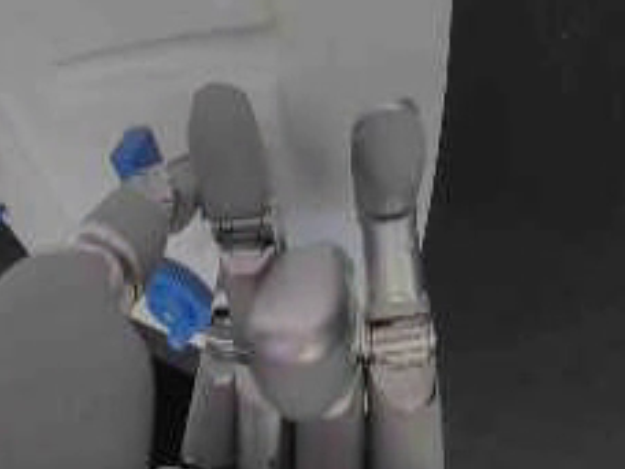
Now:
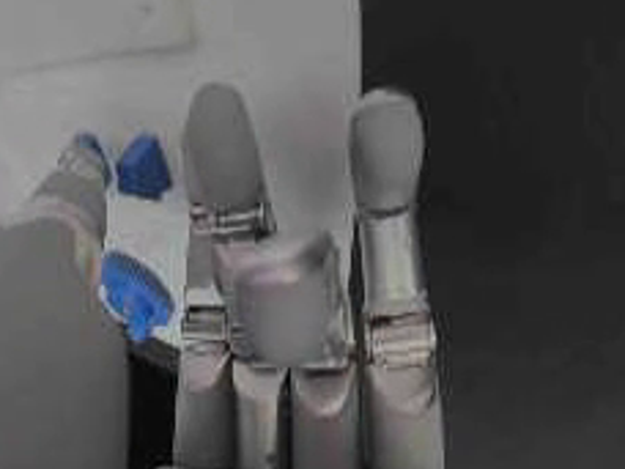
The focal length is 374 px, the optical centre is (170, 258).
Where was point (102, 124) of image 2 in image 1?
[160, 116]
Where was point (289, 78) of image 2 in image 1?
[374, 60]
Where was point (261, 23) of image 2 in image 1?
[348, 2]
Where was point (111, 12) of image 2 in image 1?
out of view
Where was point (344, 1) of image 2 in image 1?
out of view
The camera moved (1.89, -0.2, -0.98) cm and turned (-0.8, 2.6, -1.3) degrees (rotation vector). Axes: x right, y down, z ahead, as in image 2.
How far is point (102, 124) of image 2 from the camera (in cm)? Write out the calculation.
In image 1: (160, 116)
Lens distortion: too large to triangulate
Estimated depth ≈ 15.9 cm
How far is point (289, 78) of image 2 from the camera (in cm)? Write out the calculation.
In image 1: (374, 60)
Lens distortion: too large to triangulate
Estimated depth ≈ 10.1 cm
